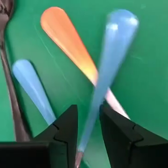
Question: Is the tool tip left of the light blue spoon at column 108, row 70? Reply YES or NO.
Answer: YES

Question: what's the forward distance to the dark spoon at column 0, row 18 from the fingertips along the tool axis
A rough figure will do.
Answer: 4 cm

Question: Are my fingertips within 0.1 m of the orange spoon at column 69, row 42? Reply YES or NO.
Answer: YES

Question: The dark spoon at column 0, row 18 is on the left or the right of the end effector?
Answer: left

